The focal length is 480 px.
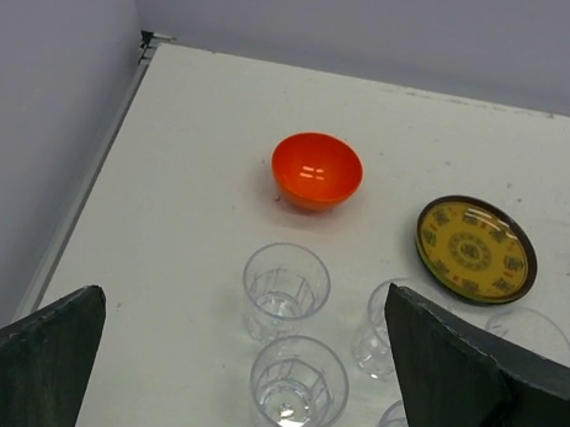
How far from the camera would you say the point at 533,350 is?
53.8cm

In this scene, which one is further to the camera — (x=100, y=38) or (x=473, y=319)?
(x=100, y=38)

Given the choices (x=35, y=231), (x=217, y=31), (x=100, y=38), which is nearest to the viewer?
(x=35, y=231)

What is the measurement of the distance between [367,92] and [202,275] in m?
0.42

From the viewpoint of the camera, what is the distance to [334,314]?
53.0 centimetres

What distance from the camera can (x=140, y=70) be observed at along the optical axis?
74.5 centimetres

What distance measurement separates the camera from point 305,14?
0.76 metres

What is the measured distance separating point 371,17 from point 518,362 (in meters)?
0.75

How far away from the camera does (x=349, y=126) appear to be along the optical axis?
722mm

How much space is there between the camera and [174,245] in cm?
55.5

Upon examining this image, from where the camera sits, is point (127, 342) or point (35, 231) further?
point (35, 231)

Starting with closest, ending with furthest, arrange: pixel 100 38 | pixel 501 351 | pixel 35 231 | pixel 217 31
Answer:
pixel 501 351, pixel 35 231, pixel 100 38, pixel 217 31

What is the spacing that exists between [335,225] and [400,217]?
9.0 centimetres

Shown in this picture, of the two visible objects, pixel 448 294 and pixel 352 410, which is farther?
pixel 448 294

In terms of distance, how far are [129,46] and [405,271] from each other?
554 mm

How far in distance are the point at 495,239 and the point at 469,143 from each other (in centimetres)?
18.6

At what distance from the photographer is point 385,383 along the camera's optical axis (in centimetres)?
49.1

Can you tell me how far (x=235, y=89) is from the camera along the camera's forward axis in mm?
738

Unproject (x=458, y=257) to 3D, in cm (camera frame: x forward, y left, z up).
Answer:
(58.1, -20.8, -5.4)

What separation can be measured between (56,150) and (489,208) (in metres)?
0.55

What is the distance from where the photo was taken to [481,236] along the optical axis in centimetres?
60.7

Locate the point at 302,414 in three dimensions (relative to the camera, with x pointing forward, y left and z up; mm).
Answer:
(461, -17, -196)

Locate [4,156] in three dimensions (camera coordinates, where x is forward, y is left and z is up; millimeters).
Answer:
(463, 277, 56)
